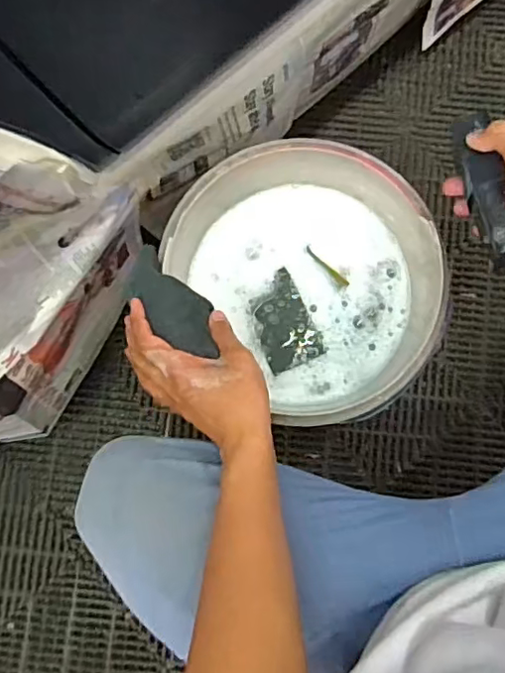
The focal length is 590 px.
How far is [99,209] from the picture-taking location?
604 millimetres

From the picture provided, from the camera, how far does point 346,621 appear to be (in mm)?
507

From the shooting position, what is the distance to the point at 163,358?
0.559 meters

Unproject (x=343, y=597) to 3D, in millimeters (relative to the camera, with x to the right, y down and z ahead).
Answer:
(81, 229, 515)

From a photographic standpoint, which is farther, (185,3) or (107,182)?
(107,182)

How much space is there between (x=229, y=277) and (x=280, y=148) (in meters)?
0.166

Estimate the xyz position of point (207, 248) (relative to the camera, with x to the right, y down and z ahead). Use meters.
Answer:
(-0.053, -0.108, 0.714)

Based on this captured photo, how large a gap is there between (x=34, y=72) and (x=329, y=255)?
415mm

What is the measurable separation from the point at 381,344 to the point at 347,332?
0.043 m

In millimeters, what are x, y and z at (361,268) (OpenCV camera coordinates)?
(134, -84, 709)

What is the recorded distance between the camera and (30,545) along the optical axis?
0.899 meters

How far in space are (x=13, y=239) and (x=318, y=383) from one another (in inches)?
14.33

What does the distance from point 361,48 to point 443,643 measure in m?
0.719

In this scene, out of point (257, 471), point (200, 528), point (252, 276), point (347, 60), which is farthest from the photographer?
point (347, 60)

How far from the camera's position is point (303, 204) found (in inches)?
28.18

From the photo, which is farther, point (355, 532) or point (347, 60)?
point (347, 60)

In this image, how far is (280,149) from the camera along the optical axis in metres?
0.632

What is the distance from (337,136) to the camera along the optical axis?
3.034 feet

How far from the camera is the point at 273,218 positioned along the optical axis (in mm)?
719

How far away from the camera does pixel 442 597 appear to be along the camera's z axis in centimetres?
45.2

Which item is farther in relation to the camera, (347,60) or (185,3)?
(347,60)

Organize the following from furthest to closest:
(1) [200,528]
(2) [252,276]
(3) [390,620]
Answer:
1. (2) [252,276]
2. (1) [200,528]
3. (3) [390,620]

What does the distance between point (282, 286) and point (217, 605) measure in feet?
1.243
